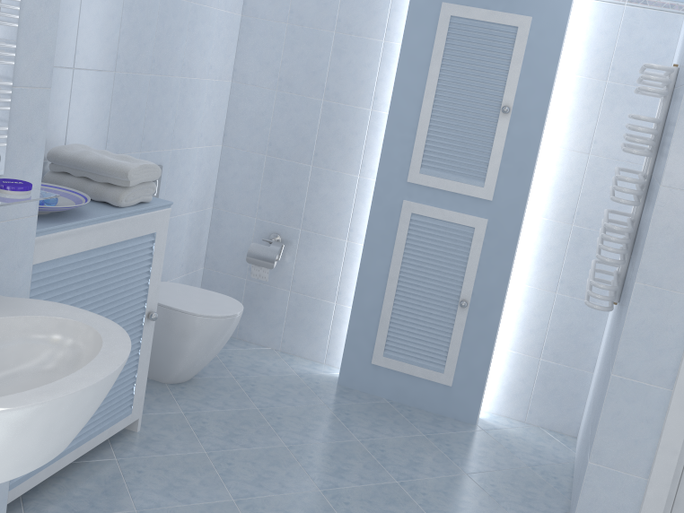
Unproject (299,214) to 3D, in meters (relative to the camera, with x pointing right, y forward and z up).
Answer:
(-0.22, 4.07, 0.21)

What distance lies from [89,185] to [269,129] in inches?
57.6

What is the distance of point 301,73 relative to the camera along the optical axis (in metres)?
3.93

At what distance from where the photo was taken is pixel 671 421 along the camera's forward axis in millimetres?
2665

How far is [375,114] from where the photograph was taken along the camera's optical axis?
152 inches

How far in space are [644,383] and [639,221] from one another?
0.70m

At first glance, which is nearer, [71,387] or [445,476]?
[71,387]

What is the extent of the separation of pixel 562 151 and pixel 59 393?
2.69 m

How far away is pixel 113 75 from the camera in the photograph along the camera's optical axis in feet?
10.2

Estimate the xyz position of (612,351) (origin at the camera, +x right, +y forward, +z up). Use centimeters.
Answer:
(99, 289, -35)

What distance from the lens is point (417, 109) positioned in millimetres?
3578

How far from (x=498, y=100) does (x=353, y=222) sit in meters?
0.97

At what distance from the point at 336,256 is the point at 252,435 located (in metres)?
1.10

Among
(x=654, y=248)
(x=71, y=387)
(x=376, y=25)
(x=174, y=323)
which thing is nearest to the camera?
(x=71, y=387)

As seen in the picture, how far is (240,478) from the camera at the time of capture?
9.69 feet

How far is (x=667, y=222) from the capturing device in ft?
8.44

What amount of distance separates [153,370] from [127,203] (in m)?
1.13

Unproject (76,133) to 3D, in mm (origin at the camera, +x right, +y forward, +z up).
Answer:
(-988, 2994, 461)

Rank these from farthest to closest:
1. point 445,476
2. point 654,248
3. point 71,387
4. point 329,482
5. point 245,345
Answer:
point 245,345 → point 445,476 → point 329,482 → point 654,248 → point 71,387

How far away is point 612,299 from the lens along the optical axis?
9.44 feet

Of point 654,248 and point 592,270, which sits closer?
point 654,248

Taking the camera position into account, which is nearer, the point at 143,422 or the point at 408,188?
the point at 143,422

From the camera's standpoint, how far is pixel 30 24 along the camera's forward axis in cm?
190
